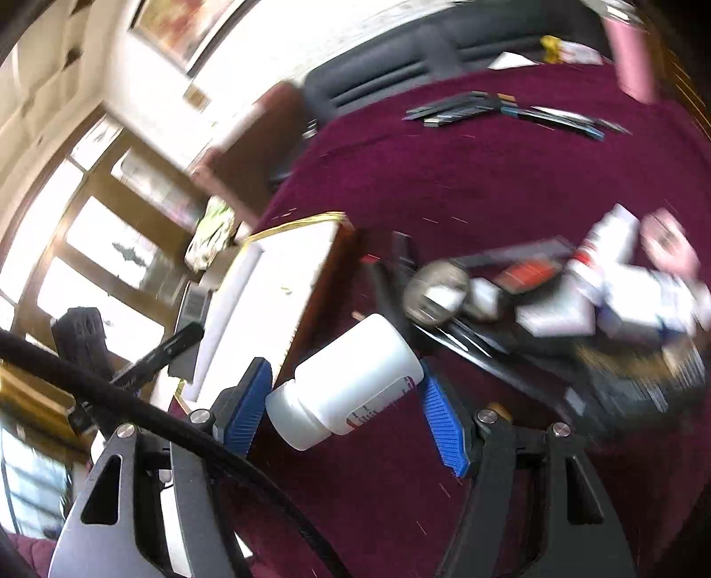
can see the white plastic bottle:
Yes
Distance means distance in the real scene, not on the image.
point (400, 360)–point (527, 424) distance:
0.13 meters
